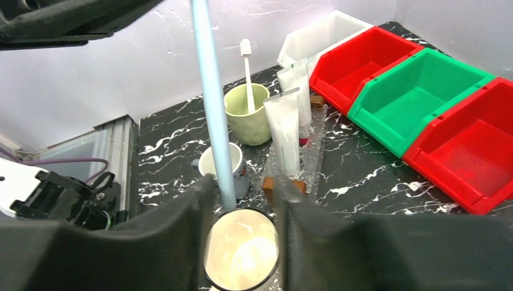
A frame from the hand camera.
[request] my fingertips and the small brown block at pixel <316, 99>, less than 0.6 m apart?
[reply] Yes
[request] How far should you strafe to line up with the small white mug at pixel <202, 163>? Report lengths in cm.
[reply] left: 7.3
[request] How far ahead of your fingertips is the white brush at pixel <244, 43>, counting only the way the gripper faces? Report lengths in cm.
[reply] 35.7
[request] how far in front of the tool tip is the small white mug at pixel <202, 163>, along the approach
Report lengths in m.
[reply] 0.157
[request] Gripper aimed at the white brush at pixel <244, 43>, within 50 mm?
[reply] No
